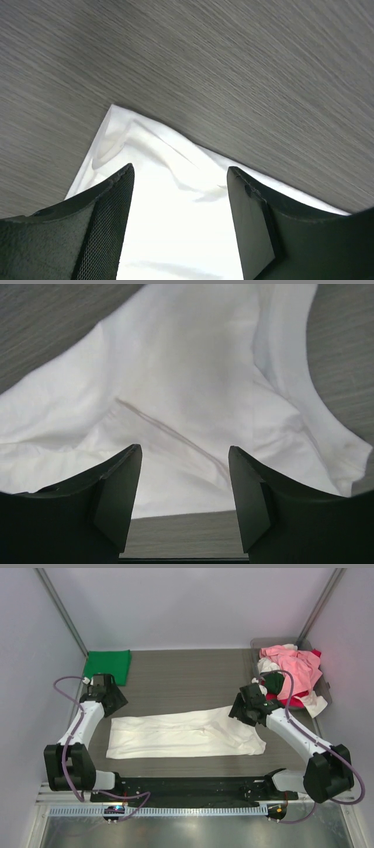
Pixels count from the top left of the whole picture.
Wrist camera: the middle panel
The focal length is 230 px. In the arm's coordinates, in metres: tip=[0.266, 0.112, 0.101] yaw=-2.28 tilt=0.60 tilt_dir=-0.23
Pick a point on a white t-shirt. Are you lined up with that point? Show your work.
White t-shirt: pixel (187, 400)
Spot straight below the gripper: (212, 412)
Offset right in the image ≈ -0.026 m
Offset up in the image ≈ 0.011 m
Image right, in the arm's axes = (cos(yaw), sin(yaw)) = (cos(-2.28), sin(-2.28)) = (-0.651, -0.759)
Image up, in the arm's axes = (-sin(yaw), cos(yaw)) = (0.759, -0.651)
Move = offset right × image right + offset up × image up = -0.026 × (-0.651, -0.759) + 0.011 × (0.759, -0.651) = (0.025, 0.013) m
Goal = tip + move = (0.266, 0.112) + (0.025, 0.013) = (0.291, 0.125) m
Distance to move = √(0.025² + 0.013²) = 0.028 m
Lined up (within 0.02 m)? 0.028 ≥ 0.02, so no
